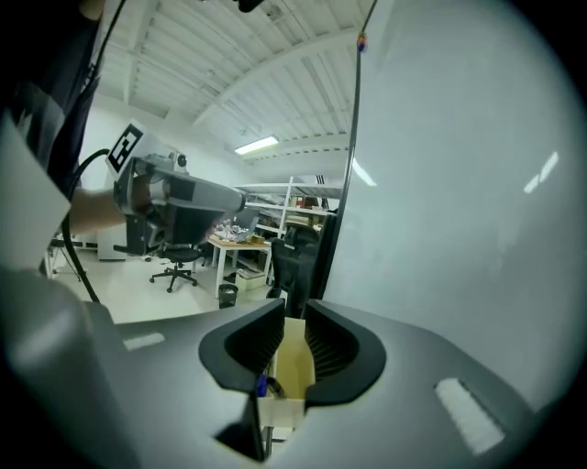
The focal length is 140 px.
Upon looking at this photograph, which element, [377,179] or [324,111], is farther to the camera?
[324,111]

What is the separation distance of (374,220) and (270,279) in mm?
2413

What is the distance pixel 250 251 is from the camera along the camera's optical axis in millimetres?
2947

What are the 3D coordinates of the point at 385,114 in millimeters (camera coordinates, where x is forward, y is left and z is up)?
(131, -120, 153)

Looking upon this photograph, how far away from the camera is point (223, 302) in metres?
1.393

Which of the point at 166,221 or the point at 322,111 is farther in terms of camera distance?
the point at 322,111

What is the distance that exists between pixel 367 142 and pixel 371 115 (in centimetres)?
4.7

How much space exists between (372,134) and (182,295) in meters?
2.119

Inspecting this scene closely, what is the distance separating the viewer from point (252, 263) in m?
2.686

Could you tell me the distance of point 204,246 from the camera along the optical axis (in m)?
2.432

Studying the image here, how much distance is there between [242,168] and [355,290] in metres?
3.905

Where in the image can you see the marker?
[261,385]

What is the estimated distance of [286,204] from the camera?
2284 mm

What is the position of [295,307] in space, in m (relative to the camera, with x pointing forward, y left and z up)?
(0.960, -0.007, -0.576)

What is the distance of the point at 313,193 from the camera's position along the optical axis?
8.148ft

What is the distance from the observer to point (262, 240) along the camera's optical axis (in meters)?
2.126

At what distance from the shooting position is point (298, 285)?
3.327ft

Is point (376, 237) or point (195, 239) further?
point (195, 239)
